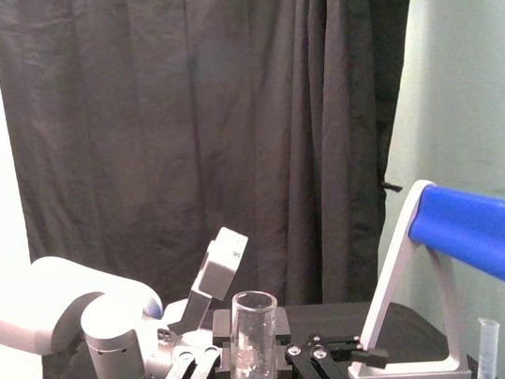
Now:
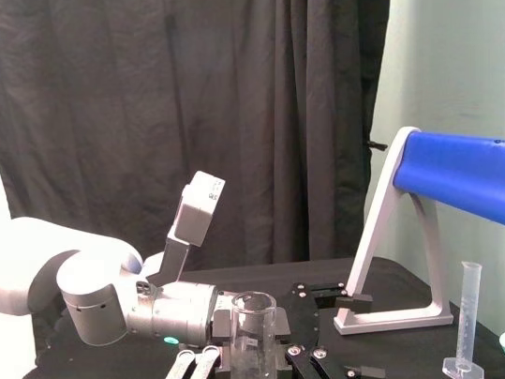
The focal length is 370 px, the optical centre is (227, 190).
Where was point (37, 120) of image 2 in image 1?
[59, 151]
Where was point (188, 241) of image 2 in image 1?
[211, 294]
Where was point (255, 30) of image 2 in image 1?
[273, 73]
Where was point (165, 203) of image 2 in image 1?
[179, 237]
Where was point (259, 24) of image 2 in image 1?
[277, 68]
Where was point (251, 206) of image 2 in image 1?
[264, 243]
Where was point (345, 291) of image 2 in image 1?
[360, 345]
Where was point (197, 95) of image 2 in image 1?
[215, 132]
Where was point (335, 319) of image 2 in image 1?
[350, 369]
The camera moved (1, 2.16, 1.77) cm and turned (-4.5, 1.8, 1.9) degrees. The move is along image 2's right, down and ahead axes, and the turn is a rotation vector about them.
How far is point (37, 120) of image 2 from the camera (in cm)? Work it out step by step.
Match in image 1: (59, 151)
Lens distortion: small
Without the rotation = (59, 151) rotated by (4.5, -1.8, -1.9) degrees = (41, 126)
Shift in y = 126 - 120 = 6 px, too small to triangulate
Estimated depth ~ 123.7 cm
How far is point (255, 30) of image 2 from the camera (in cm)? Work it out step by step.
Match in image 1: (273, 73)
Lens distortion: small
Without the rotation = (273, 73) rotated by (4.5, -1.8, -1.9) degrees = (258, 39)
Shift in y = 39 - 30 = 9 px, too small to triangulate
Estimated depth ~ 104.3 cm
